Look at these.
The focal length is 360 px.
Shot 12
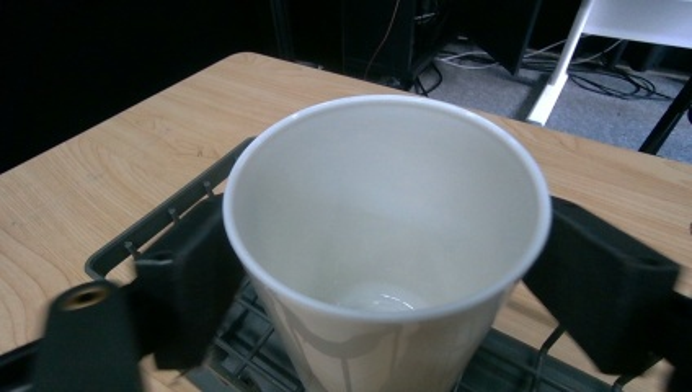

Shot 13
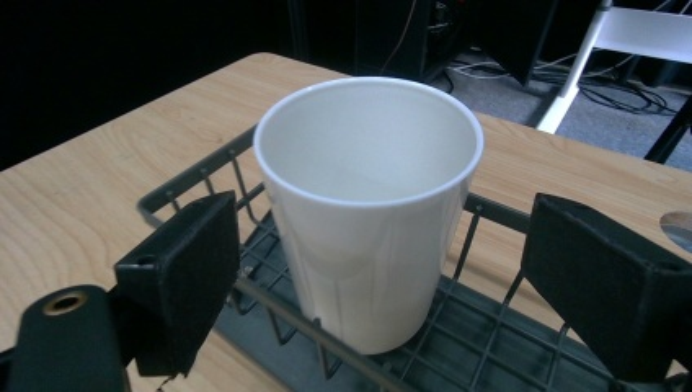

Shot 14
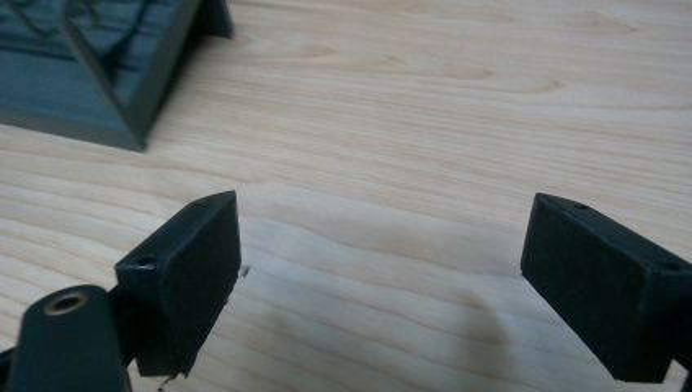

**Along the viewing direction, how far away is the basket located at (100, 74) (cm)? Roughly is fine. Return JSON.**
{"result_cm": 13}

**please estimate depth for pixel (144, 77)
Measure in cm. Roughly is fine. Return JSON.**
{"result_cm": 15}

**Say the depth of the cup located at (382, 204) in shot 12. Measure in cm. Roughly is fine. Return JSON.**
{"result_cm": 12}

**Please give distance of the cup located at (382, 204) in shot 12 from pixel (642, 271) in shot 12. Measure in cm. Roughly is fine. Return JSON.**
{"result_cm": 7}

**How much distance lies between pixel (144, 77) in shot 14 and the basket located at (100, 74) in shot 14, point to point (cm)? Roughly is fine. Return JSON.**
{"result_cm": 2}

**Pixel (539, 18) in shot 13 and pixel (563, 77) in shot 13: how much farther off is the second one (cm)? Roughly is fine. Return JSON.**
{"result_cm": 39}

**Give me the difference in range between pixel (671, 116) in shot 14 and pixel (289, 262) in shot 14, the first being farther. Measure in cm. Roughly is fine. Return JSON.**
{"result_cm": 4}

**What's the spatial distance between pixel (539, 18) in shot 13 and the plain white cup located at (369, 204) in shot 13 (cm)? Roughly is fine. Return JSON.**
{"result_cm": 162}

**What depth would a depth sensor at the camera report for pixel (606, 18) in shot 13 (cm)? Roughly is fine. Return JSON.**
{"result_cm": 137}

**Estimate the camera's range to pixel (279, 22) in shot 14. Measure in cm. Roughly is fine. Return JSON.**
{"result_cm": 21}

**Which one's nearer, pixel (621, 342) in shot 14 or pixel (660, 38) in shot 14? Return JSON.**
{"result": "pixel (621, 342) in shot 14"}

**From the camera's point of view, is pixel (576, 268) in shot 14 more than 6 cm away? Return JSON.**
{"result": true}

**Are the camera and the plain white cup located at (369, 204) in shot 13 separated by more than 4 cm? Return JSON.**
{"result": true}

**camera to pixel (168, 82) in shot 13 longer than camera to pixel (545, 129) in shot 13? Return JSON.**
{"result": false}

